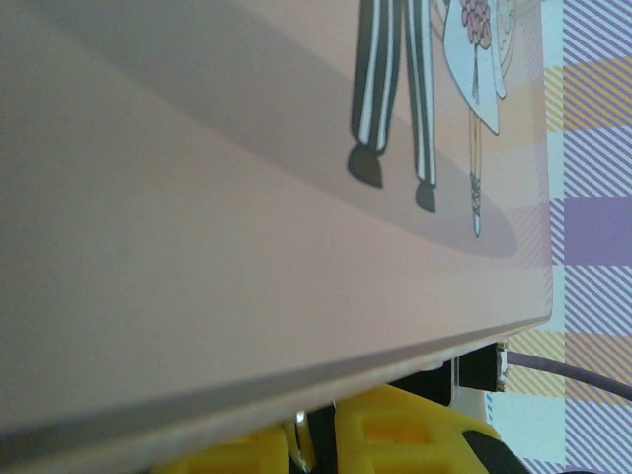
Q1. If you stretched a string from the point at column 583, row 207 straight to the point at column 608, row 179, how long would it be in mm?
A1. Around 46 millimetres

Q2. Report the point-to-point distance between the point at column 618, row 230 and the point at column 617, row 176. Answer in mm.
A2. Around 70 millimetres

Q3. Find the depth of the point at column 618, row 230. Answer in mm.
A3. Around 492 millimetres

Q4. What's the camera depth reading for the point at column 606, row 97 in mm?
A4. Around 496 millimetres

Q5. Distance from the point at column 606, row 97 to the point at column 572, row 109 in mm?
A5. Around 40 millimetres

Q6. how far away is the point at column 608, row 179 from the camera in this shot
Answer in mm.
A6. Around 496 millimetres

Q7. How far away does the point at column 617, row 176 sit from the point where this was shot in mm?
A7. Around 493 millimetres

Q8. How far back from the lens is the point at column 247, row 381 in mm?
A8. Around 50 millimetres

